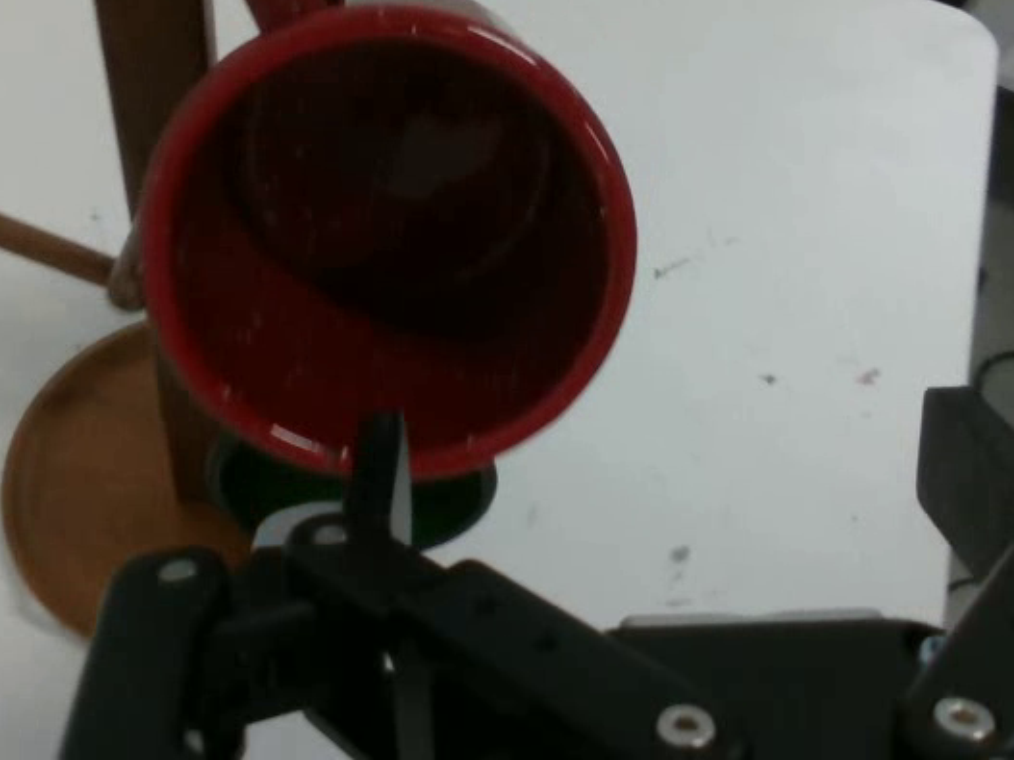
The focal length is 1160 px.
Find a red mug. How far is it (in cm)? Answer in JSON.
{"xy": [385, 210], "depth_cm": 30.1}
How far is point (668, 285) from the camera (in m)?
0.540
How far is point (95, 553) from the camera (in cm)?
41.9
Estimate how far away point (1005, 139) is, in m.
1.418
